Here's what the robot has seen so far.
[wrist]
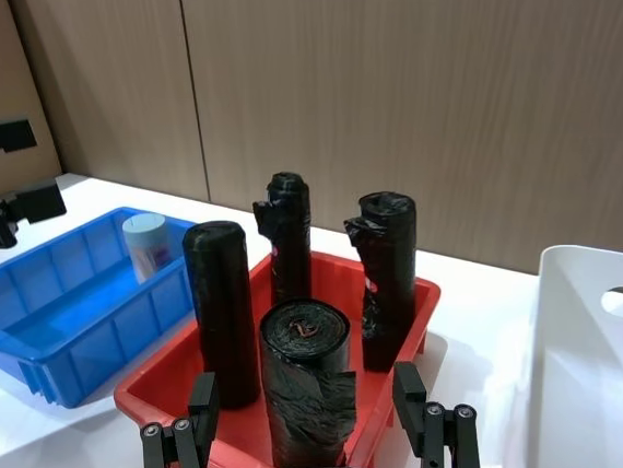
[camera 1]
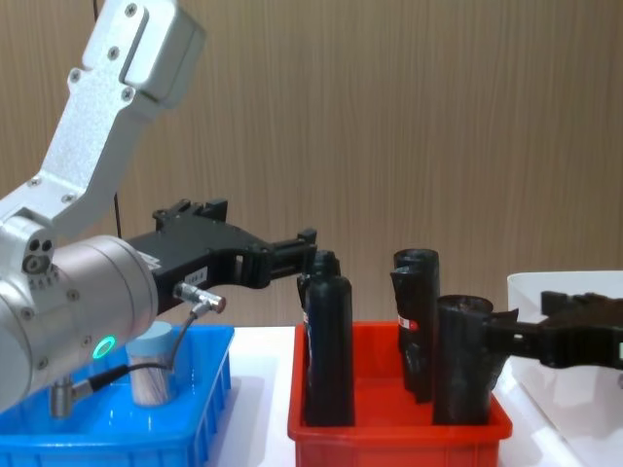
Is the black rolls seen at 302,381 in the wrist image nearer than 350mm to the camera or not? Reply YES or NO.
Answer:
YES
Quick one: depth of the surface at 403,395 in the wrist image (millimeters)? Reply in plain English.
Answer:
The camera is separated from the surface at 403,395 in the wrist image by 145mm.
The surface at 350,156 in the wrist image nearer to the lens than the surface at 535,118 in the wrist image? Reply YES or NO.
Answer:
NO
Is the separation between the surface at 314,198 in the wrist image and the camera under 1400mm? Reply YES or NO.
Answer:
YES
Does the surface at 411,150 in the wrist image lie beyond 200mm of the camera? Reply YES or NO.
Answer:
YES
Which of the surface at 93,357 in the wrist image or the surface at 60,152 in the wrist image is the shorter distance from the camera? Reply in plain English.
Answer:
From the camera's viewpoint, the closer of the surface at 93,357 in the wrist image and the surface at 60,152 in the wrist image is the surface at 93,357 in the wrist image.
